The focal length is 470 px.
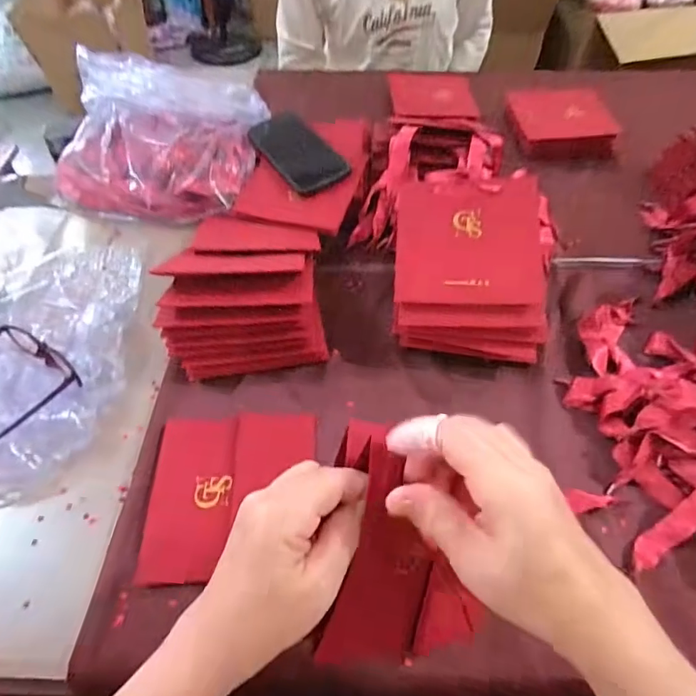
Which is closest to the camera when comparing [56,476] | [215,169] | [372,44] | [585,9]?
[56,476]

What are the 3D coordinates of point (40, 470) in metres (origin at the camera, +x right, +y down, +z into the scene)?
(-0.271, 0.108, 0.414)

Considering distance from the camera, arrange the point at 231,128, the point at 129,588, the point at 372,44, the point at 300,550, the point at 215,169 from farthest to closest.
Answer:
the point at 372,44 → the point at 231,128 → the point at 215,169 → the point at 129,588 → the point at 300,550

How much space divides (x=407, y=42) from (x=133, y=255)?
75.7 cm

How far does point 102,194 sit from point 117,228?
56mm

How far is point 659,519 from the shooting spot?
0.39m

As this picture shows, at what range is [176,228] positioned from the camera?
609mm

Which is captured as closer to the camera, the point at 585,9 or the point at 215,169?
the point at 215,169

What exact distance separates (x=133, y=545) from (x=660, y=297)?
0.60 meters

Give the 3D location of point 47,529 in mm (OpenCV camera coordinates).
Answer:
(-250, 151, 391)

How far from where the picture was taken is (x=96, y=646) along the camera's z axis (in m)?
0.34

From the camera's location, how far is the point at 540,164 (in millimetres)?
727

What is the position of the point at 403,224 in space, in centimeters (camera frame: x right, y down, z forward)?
(5.7, -12.8, 48.6)

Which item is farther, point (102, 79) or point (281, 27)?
point (281, 27)

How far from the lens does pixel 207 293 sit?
462mm

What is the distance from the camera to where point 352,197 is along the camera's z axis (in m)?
0.58

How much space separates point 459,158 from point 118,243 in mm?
441

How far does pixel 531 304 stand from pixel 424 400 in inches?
5.43

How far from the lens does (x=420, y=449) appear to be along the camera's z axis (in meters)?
0.24

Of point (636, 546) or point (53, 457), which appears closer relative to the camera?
point (636, 546)

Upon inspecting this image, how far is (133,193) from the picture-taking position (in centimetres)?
61.2

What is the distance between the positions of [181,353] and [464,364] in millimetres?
288

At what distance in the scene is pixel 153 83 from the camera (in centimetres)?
61.7
